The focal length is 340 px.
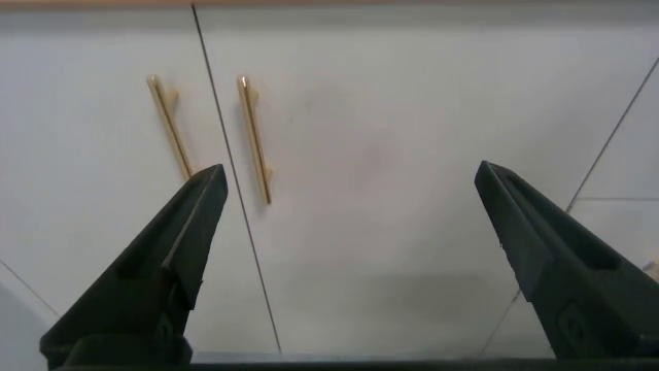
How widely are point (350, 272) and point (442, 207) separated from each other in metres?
0.183

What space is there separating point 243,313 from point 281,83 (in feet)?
1.519

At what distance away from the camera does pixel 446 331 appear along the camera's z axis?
0.647 m

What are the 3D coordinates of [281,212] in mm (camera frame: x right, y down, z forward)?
(-61, 30, 442)

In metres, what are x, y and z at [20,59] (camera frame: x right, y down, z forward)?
(-0.288, -0.122, 0.313)

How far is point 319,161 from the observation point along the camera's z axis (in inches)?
15.09

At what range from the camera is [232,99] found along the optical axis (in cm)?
33.6

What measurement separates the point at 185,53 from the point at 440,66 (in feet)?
0.760

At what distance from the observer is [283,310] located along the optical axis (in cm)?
61.5

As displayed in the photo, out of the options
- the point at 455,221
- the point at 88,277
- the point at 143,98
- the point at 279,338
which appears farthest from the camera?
the point at 279,338

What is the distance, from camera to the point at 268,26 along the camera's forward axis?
0.944ft

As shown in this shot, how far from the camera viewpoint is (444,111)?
1.102ft

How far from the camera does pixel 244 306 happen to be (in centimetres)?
60.5

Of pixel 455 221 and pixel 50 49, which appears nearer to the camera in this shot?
pixel 50 49

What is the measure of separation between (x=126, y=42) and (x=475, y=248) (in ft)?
1.567

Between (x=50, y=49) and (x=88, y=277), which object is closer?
(x=50, y=49)

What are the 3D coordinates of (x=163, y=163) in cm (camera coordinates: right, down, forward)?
(-19.2, -3.1, 39.1)

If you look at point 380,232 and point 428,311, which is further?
point 428,311

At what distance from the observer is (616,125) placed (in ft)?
1.111

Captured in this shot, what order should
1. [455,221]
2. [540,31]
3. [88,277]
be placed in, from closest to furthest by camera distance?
[540,31]
[455,221]
[88,277]

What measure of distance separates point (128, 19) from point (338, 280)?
1.417 ft

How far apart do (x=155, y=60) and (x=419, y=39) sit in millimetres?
239

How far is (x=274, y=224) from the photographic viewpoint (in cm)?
45.6
